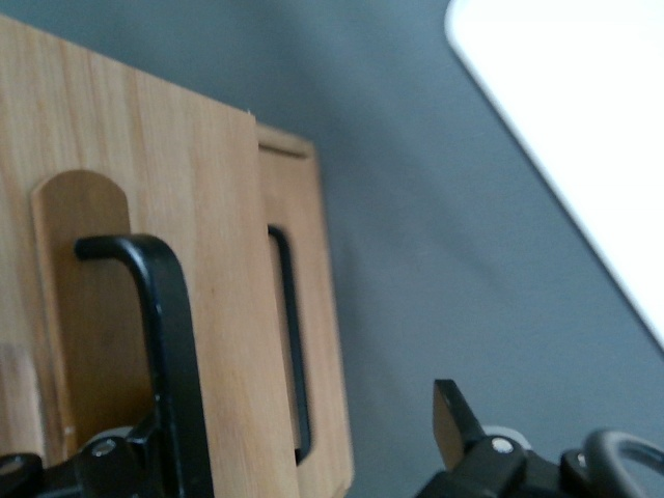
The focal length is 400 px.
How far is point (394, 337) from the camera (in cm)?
37.5
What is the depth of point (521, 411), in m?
0.334
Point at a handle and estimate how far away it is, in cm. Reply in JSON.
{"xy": [303, 407], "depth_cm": 28.1}
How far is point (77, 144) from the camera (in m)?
0.139
